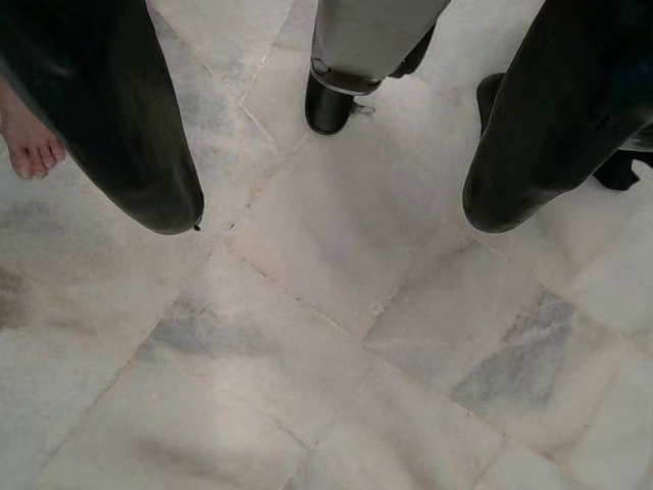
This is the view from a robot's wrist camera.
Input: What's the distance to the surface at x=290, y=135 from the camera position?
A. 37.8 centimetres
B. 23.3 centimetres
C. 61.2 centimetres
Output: C
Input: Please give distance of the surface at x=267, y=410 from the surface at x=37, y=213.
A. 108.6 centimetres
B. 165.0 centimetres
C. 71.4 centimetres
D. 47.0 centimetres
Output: D
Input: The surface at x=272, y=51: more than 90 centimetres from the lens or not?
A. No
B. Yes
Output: A
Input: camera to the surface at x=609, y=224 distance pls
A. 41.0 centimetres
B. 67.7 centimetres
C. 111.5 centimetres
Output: B
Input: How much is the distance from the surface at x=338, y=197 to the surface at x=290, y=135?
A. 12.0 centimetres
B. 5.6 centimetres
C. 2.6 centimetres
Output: A
